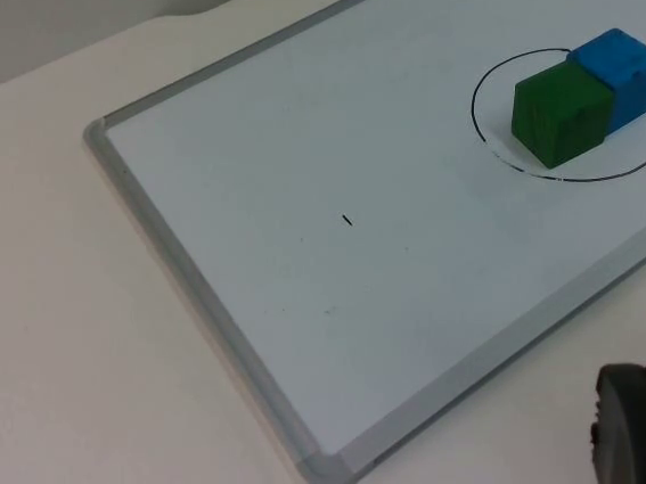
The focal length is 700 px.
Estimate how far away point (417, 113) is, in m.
0.57
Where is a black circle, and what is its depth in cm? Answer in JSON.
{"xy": [558, 179], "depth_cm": 50.9}
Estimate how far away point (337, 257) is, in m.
0.49
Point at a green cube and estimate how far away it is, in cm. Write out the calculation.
Position in the image: (563, 105)
Endpoints: (515, 135), (609, 88)
Apparent size = √((609 − 515)² + (135 − 88)²) = 105 px
Physical size ≈ 7.4 cm
Distance = focal length × physical size / apparent size = 700 × 7.4 / 105 = 49.3 cm
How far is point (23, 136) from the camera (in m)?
0.61
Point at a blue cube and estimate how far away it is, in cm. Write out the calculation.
Position in the image: (623, 63)
Endpoints: (603, 34), (644, 112)
Apparent size = √((644 − 603)² + (112 − 34)²) = 88 px
Physical size ≈ 6.6 cm
Distance = focal length × physical size / apparent size = 700 × 6.6 / 88 = 52.5 cm
